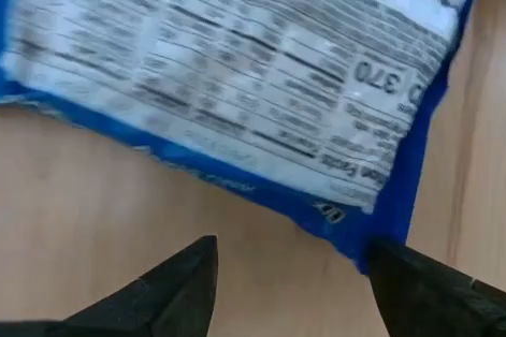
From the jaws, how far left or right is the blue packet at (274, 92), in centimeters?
Left 0.7 centimetres.

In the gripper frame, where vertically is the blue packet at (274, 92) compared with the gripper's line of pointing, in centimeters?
Up 5.0 centimetres.

